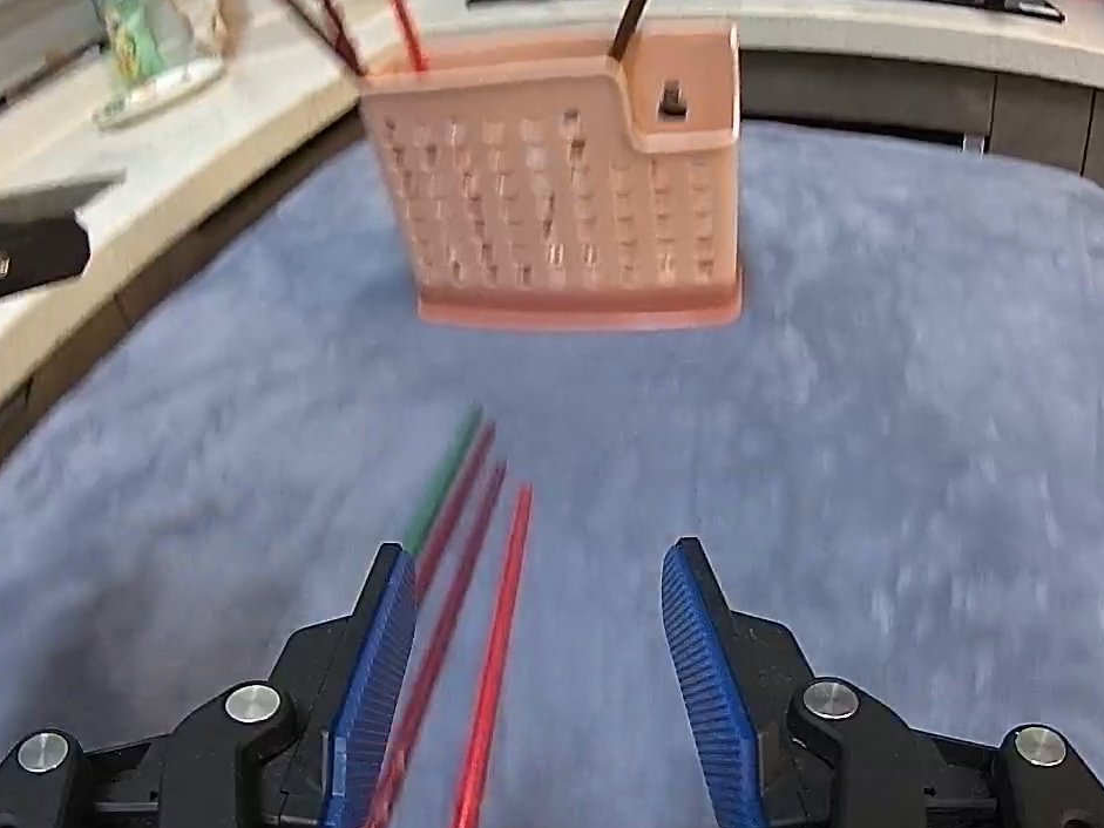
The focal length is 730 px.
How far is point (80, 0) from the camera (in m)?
0.908
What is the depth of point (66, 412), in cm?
41.7
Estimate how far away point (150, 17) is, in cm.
92.5
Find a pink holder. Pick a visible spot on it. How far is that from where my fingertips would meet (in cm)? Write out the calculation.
Where the fingertips would meet: pixel (544, 585), depth ~ 12.9 cm
Pink holder: pixel (563, 187), depth ~ 34.1 cm
Forward = object depth - fingertip depth = 34.1 - 12.9 = 21.2 cm
Right of the fingertips ~ 1.1 cm
Down from the fingertips ~ -13.1 cm
Straight-line distance = sqrt(forward**2 + right**2 + down**2) = sqrt(21.2**2 + 1.1**2 + (-13.1)**2) = 24.9 cm
